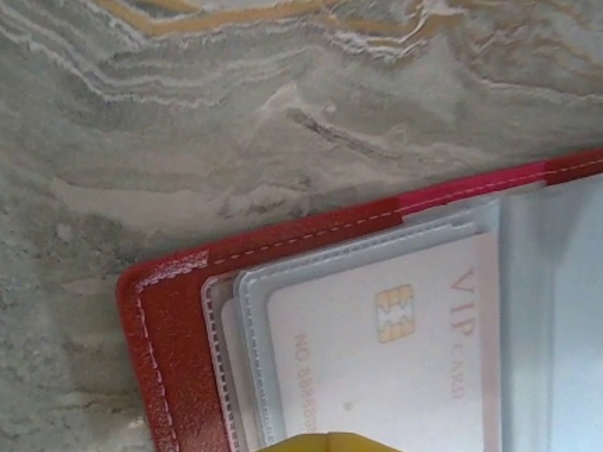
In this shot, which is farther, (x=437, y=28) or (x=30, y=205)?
(x=437, y=28)

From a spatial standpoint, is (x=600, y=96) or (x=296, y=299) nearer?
(x=296, y=299)

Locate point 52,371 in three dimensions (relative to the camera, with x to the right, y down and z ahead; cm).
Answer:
(-4.3, 2.5, 9.5)

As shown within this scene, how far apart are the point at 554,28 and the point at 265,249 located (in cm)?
8.6

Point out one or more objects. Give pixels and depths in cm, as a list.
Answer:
- whitish credit card [376,368]: 11.2 cm
- card holder [176,342]: 9.7 cm

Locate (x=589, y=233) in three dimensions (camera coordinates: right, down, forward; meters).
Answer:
(0.073, 0.002, 0.136)

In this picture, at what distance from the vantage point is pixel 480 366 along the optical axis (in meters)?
0.13

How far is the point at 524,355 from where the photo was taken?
5.21 inches

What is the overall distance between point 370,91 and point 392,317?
0.05 m

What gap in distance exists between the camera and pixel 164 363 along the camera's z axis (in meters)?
0.10

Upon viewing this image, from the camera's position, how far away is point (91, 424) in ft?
0.33

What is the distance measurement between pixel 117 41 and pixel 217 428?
70 millimetres

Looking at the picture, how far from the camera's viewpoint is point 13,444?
3.71 inches

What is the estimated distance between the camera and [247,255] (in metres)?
0.10

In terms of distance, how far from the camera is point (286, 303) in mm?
102

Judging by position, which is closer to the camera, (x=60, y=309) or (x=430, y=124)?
(x=60, y=309)

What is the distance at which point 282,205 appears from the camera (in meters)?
0.11
